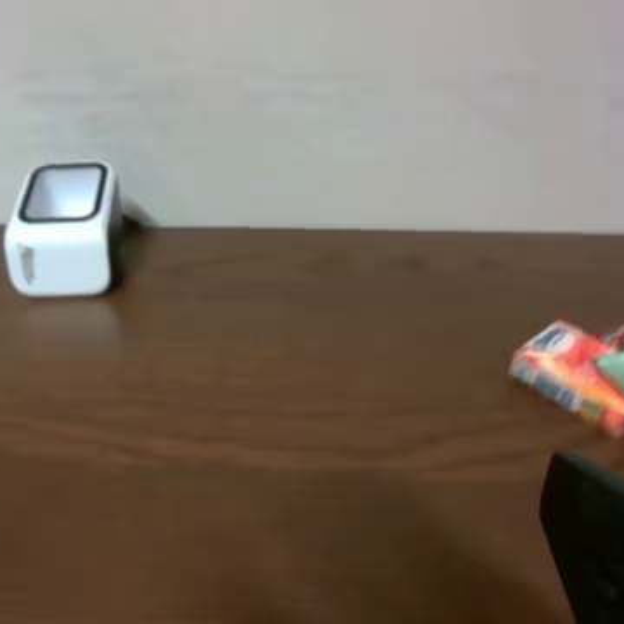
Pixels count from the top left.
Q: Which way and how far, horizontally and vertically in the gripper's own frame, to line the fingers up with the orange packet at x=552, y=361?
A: 0.194 m to the right; 0.107 m down
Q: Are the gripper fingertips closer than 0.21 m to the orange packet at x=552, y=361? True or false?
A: false
